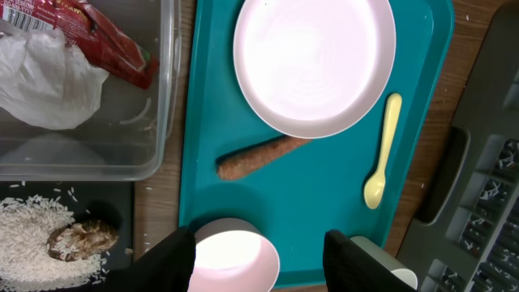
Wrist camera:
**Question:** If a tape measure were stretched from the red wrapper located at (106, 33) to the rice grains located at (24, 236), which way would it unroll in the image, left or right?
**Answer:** Left.

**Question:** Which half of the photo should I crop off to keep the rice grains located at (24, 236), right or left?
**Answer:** Right.

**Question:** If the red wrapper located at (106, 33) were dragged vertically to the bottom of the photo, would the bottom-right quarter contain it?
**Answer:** No.

